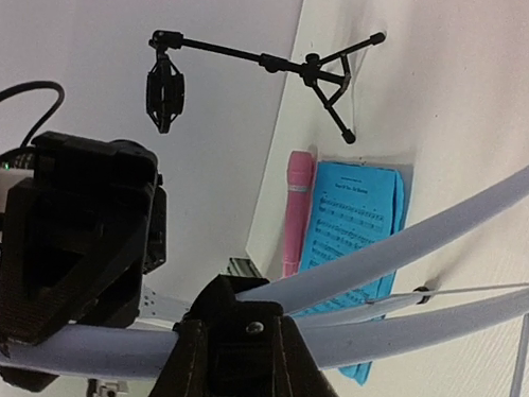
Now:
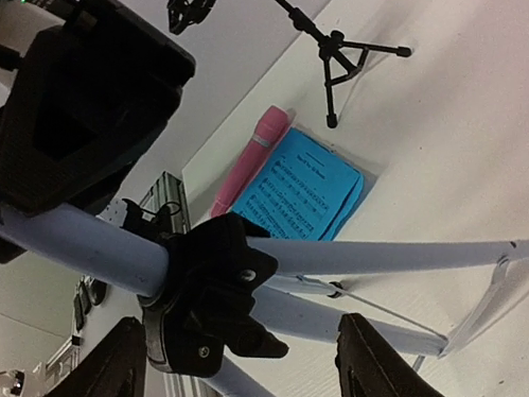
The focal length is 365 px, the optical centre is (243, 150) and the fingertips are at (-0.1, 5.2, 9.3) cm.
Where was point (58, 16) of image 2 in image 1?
[29, 168]
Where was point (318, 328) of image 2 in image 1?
[377, 346]
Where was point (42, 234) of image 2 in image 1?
[54, 356]
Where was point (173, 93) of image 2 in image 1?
[141, 193]
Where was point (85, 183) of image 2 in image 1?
[83, 300]
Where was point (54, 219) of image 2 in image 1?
[63, 340]
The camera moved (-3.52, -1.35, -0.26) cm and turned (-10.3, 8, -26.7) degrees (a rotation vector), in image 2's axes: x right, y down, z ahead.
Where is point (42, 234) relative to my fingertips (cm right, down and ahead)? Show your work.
In image 1: (54, 356)
Lens distortion: too large to triangulate
Depth by eye ≈ 9.1 cm
Right of the camera ≈ -5.7 cm
Down from the camera ≈ 2.4 cm
Offset = (right, down, depth) − fingertips = (-5.7, 2.4, 9.1) − (-0.1, 5.2, 9.3) = (-5.6, -2.8, -0.2) cm
Between the fingers? no
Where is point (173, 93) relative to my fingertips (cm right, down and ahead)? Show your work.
In image 1: (141, 193)
Lens distortion: small
With the camera's turn undone = (141, 193) rotated by (10.3, -8, 26.7) degrees = (91, 64)
Disparity in x = 91 − 173 = -82 px
Pixels from centre = 91 − 243 = -152 px
Depth = (focal length × move right − pixels from centre × move ahead) ÷ disparity = (365 × (-3.52) − (-152) × (-0.26)) ÷ (-82) = (-1284.8 − 39.52) ÷ (-82) = -1324.32 ÷ (-82) = 16.2 cm
Right of the camera = (x − centre x) × depth ÷ focal length = (173 − 243) × 16.2 ÷ 365 = -3.1 cm
Down from the camera = (y − centre y) × depth ÷ focal length = (93 − 150) × 16.2 ÷ 365 = -2.5 cm
Offset = (right, down, depth) − fingertips = (-3.1, -2.5, 16.2) − (-0.1, 5.2, 9.3) = (-3.0, -7.7, 6.9) cm
Between the fingers? no
